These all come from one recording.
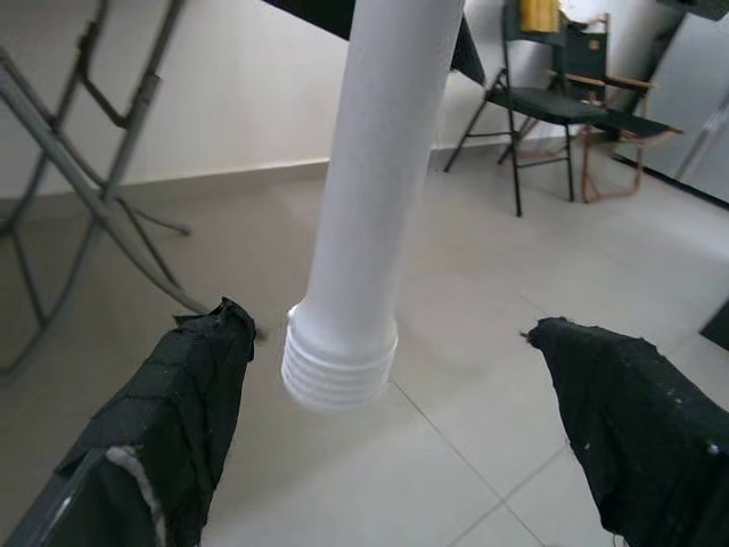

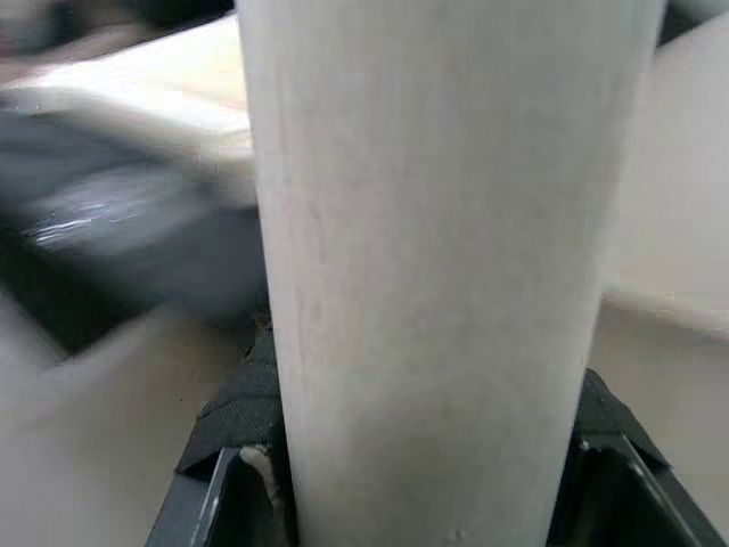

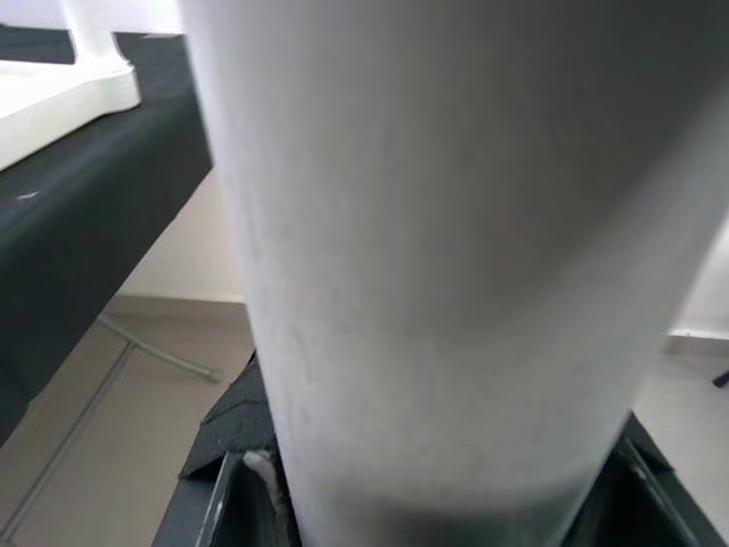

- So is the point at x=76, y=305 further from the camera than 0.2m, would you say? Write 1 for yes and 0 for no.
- 1
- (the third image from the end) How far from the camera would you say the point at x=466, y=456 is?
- 0.894m or so.
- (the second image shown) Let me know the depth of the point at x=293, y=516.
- It's roughly 0.065m from the lens.
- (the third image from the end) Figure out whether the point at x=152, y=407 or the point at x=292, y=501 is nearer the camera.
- The point at x=152, y=407.
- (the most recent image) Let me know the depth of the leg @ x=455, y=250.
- Estimated at 0.049m.
